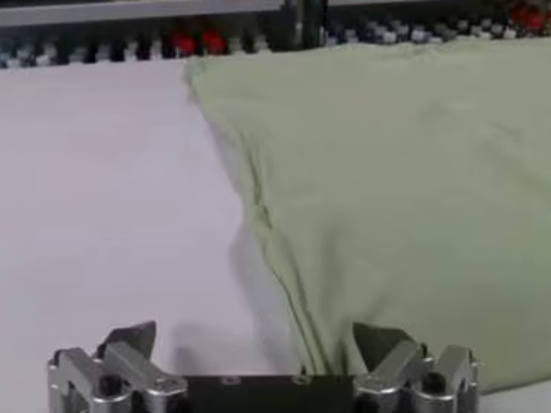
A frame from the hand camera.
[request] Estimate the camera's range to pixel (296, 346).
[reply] About 25.0 cm from the camera.
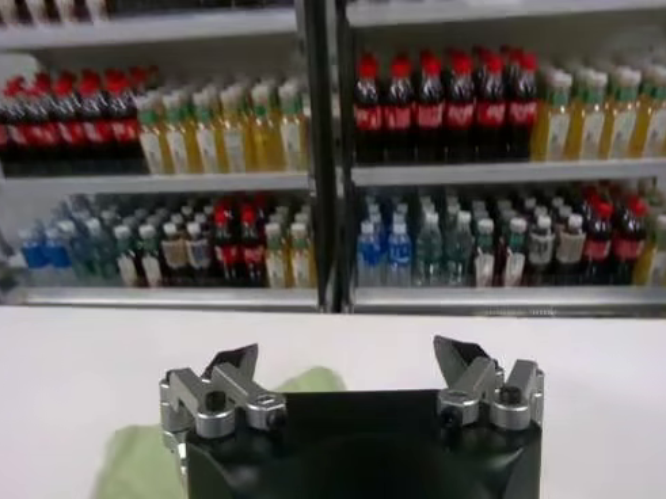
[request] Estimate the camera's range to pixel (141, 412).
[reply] About 33.9 cm from the camera.
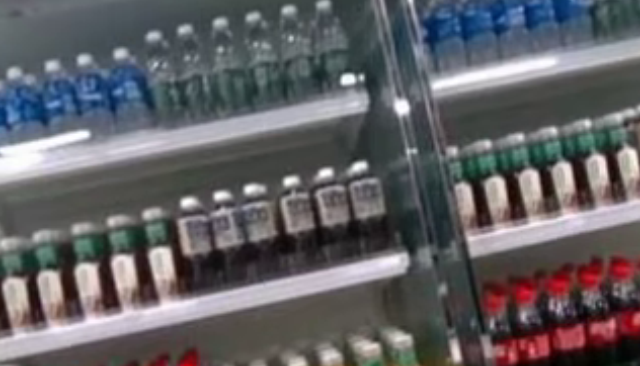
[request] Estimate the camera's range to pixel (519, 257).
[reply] About 162.4 cm from the camera.
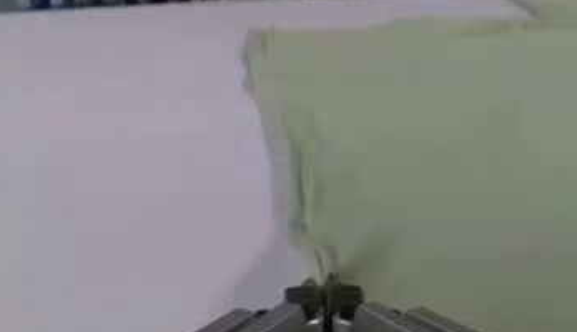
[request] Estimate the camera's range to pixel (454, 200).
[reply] About 38.7 cm from the camera.
